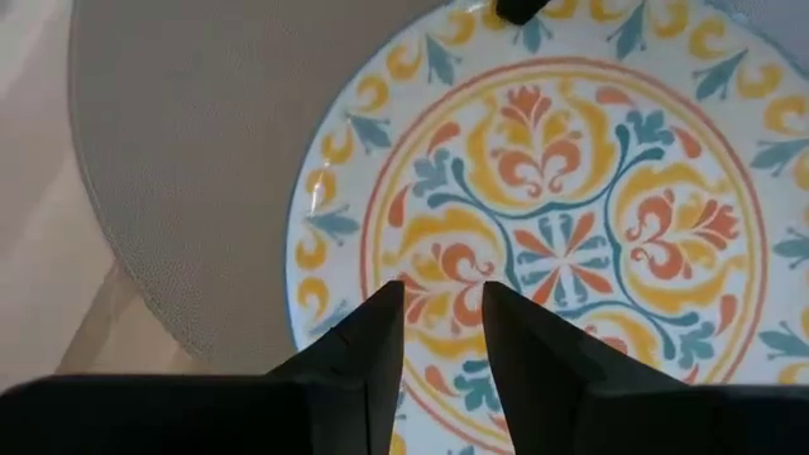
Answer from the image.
To aim the arm at the patterned plate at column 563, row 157, jog it 0.050 m right and 0.029 m up.
From the look of it, the patterned plate is 0.158 m from the camera.
